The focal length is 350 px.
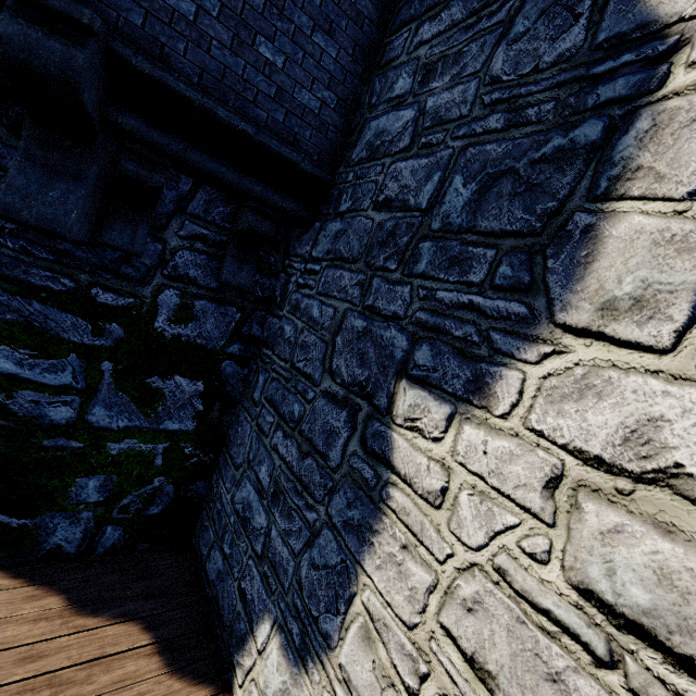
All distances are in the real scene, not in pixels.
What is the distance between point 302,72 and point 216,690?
17.5ft

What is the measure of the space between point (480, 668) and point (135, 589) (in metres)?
3.52

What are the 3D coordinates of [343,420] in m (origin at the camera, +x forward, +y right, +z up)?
(2.58, -0.04, -0.54)

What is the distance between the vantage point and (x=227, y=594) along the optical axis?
11.1 feet

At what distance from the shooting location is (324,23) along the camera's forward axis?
2.99 meters

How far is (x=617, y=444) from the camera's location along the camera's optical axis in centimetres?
131

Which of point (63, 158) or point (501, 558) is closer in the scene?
point (501, 558)

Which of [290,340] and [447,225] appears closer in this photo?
[447,225]

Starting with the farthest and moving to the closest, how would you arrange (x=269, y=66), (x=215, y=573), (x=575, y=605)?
(x=215, y=573), (x=269, y=66), (x=575, y=605)

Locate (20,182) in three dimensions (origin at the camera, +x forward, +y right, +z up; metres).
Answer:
(2.46, -2.31, 1.17)

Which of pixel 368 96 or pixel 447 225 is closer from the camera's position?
pixel 447 225

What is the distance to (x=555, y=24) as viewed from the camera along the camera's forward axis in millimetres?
1881

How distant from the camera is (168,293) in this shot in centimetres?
341

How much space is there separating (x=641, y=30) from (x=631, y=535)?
2107 millimetres

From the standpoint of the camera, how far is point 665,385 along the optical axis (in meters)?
1.24

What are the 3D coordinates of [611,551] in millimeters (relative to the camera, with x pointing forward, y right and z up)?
(1255, 951, -735)

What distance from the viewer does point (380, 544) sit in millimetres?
2072

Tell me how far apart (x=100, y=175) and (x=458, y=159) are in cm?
265

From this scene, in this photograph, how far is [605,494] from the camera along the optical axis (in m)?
1.30

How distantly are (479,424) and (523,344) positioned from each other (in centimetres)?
45

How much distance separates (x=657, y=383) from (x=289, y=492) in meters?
2.55

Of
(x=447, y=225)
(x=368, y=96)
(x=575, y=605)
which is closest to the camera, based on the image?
(x=575, y=605)

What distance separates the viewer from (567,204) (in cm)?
163
